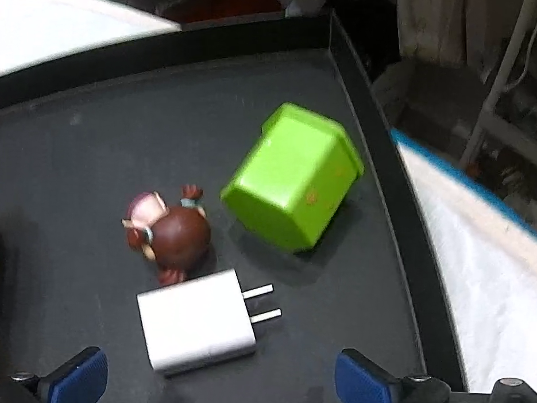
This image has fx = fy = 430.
Input: From the camera's view, does the black tray located at (104, 147) sit to the right or to the left of the white charger?
Output: left
Input: Going by the photo, to move the green box located at (291, 175) to where the black tray located at (104, 147) is, would you go right or left?
Output: left
Input: In camera depth, does carrying the black tray located at (104, 147) to the white charger take it farther from the lens or closer to the lens?
Output: closer
